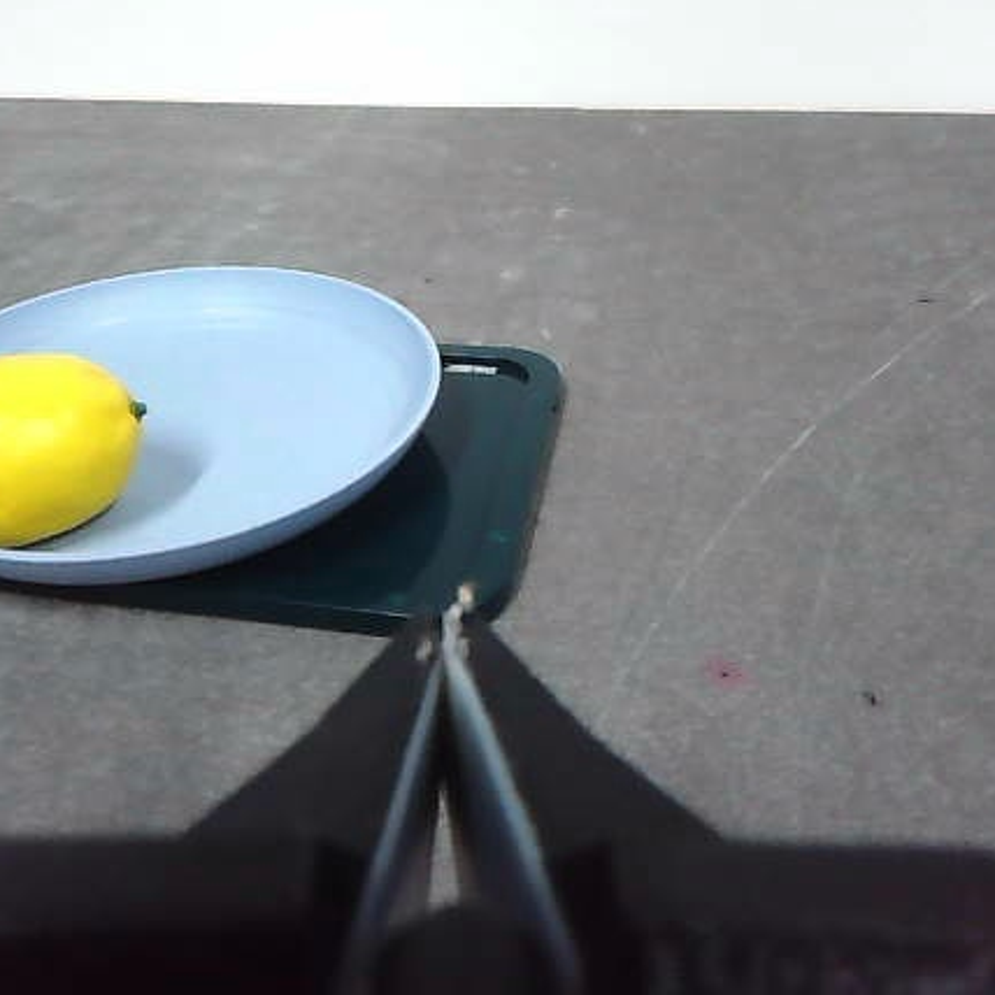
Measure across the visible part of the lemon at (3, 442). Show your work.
Real size ~ 5.8 cm
Edges: (3, 356), (3, 547)
Size in pixels = 547 - 356 = 191 px
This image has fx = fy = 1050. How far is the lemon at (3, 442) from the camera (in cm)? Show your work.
Depth = focal length * real size / size in pixels = 1050 * 5.8 / 191 = 31.9 cm
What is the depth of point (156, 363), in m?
0.417
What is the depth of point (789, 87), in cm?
70.0
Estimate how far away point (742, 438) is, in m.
0.381
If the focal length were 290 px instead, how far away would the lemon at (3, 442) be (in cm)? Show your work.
Depth = focal length * real size / size in pixels = 290 * 5.8 / 191 = 8.8 cm
